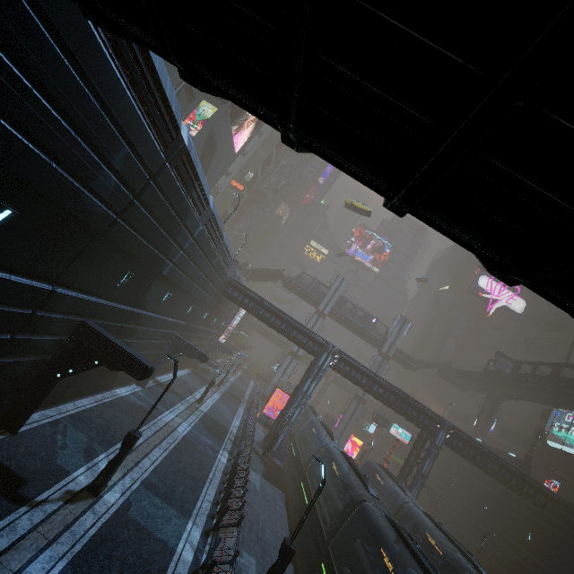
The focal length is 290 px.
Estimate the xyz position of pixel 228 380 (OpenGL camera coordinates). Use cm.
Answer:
(-986, -1573, -4816)

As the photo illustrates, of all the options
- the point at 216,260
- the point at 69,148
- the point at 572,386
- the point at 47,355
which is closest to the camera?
the point at 69,148

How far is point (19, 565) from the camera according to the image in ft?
24.9

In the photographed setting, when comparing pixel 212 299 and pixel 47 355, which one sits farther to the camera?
pixel 212 299

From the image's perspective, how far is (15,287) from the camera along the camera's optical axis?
27.5ft

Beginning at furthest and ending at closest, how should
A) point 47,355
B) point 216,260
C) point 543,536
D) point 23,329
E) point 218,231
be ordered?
1. point 543,536
2. point 216,260
3. point 218,231
4. point 47,355
5. point 23,329

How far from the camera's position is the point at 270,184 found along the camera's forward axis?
262 feet

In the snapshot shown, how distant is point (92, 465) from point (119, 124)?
1354cm

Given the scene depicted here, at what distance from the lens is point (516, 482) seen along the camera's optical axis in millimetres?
28188

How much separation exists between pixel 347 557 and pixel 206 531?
6647mm

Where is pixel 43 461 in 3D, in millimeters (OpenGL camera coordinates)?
(-9346, -6695, -11016)

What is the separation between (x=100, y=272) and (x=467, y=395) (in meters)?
83.2

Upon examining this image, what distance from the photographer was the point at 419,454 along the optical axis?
2925cm

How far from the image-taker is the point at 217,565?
11.0 m

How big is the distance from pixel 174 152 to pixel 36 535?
1353 cm

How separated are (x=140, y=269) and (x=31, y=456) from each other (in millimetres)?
8356

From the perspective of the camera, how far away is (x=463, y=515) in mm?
35875

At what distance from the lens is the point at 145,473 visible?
553 inches

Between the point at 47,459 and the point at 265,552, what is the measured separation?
35.8 feet

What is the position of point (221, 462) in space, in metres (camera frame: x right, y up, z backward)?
(-4.53, -12.23, -20.02)

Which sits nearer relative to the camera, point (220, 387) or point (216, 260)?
point (216, 260)

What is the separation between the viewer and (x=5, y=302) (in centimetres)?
847
